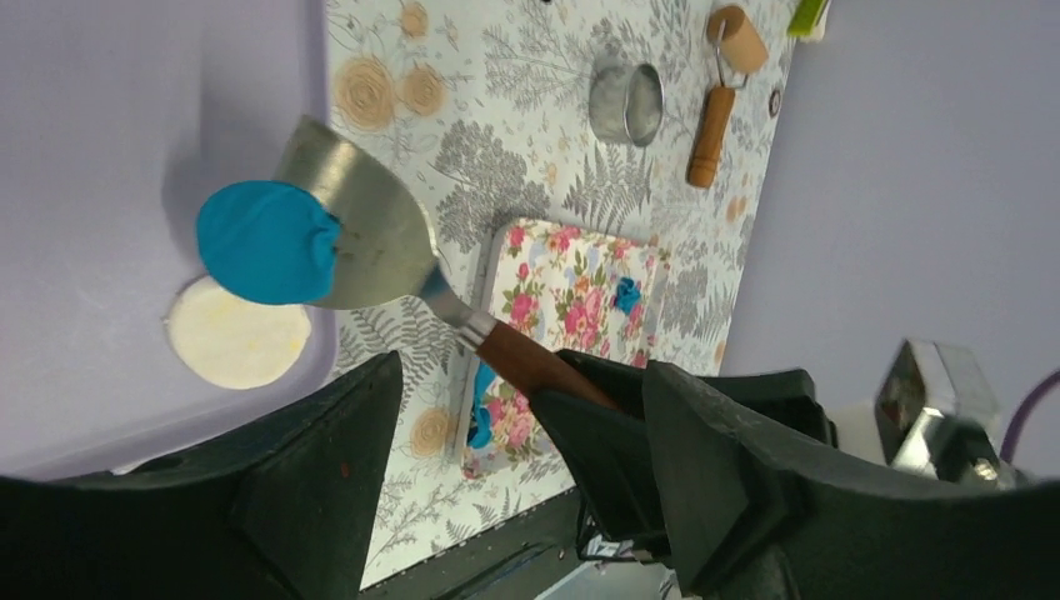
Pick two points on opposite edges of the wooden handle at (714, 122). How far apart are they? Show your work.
Physical span ≈ 11.8 cm
Edges: (698, 187), (724, 86)
Span in pixels = √((724 − 698)² + (187 − 86)²) = 104 px
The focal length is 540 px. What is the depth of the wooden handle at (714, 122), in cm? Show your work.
Distance from the camera = focal length × physical span ÷ span in pixels = 540 × 11.8 ÷ 104 = 61.3 cm
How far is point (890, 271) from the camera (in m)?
0.769
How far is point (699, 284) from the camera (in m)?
0.744
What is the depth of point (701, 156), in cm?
62.3
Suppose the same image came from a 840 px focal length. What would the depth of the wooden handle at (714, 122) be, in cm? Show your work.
Distance from the camera = focal length × physical span ÷ span in pixels = 840 × 11.8 ÷ 104 = 95.3 cm
